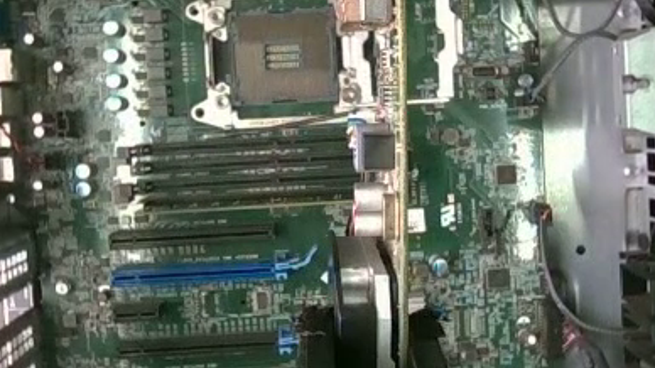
Which way must the motherboard at pixel (215, 129) move to be centred horizontally in the photo, right or left? right
Is the square CPU socket too wide to fit between gripper fingers opened all the way to 10 cm? True or false? false
On screen, is the square CPU socket positioned down or up compared with the motherboard at pixel (215, 129)? up
